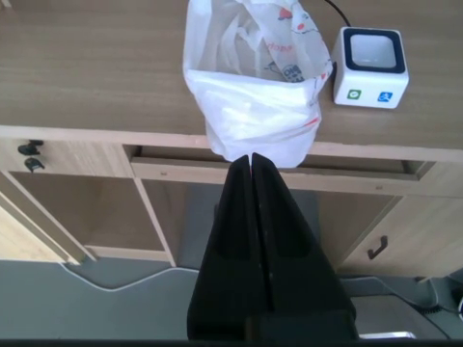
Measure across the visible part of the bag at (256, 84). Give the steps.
Actual size ~ 16.4 cm
Edge pixels: (186, 84), (324, 84)
Size in pixels = 324 - 186 = 138 px
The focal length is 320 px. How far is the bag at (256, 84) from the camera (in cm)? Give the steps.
Depth = focal length * actual size / size in pixels = 320 * 16.4 / 138 = 38.0 cm
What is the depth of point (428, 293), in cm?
96.8
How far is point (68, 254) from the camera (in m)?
0.944
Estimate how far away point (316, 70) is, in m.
0.397
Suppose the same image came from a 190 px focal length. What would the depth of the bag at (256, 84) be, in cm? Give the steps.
Depth = focal length * actual size / size in pixels = 190 * 16.4 / 138 = 22.6 cm
